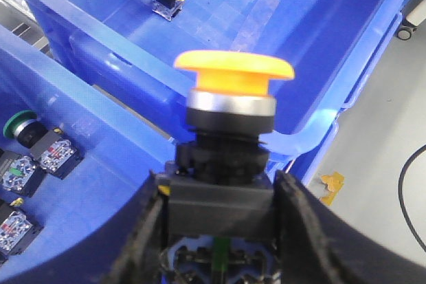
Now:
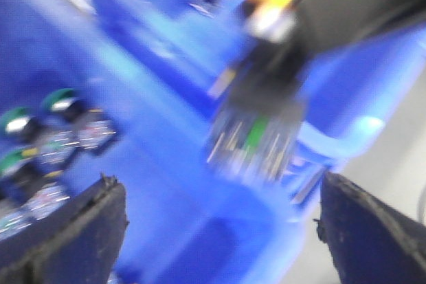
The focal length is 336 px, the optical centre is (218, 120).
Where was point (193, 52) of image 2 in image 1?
[140, 63]
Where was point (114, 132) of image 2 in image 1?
[74, 151]
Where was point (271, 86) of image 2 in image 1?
moved
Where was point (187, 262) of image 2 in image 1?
hidden
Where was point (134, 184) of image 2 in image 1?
[103, 202]
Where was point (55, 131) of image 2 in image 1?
[14, 157]
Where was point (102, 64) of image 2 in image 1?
[46, 85]
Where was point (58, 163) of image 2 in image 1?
[22, 189]
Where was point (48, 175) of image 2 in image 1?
[10, 203]
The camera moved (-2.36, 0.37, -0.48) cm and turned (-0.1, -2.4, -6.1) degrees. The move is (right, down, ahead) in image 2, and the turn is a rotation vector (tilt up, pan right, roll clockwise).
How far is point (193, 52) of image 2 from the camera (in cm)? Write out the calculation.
In image 1: (140, 63)
Lens distortion: small
Corrected for the turn = (140, 63) rotated by (0.1, 2.4, 6.1) degrees = (161, 56)
Disparity in x = 161 - 193 = -32 px
Pixels from centre = 161 - 218 = -57 px
Depth = (focal length · move right - pixels from centre · move ahead) / disparity = (336 · (-2.36) - (-57) · (-0.48)) / (-32) = (-792.96 - 27.36) / (-32) = -820.32 / (-32) = 25.6 cm
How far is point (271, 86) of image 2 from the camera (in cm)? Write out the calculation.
In image 1: it moved, so can't triangulate
Estimated depth ≈ 14.3 cm
